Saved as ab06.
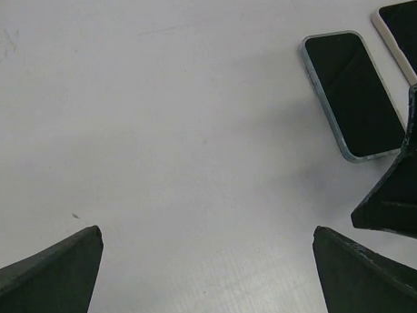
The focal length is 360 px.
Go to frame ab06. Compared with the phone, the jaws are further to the left in the image.
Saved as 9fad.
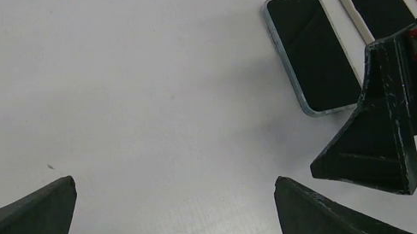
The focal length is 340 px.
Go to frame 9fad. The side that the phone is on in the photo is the right.
